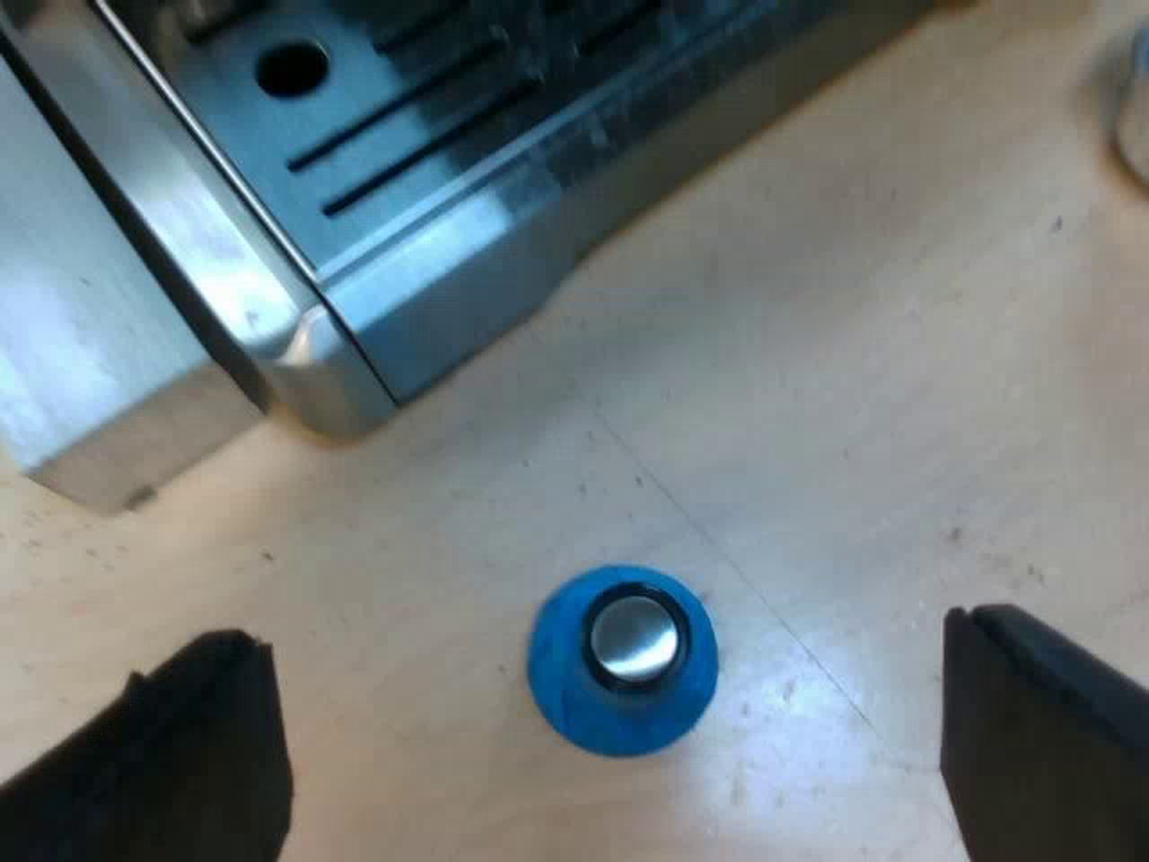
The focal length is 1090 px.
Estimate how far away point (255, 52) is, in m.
0.277
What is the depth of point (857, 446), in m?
0.315
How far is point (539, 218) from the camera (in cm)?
27.7
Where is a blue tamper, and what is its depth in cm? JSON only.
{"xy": [622, 658], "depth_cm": 22.8}
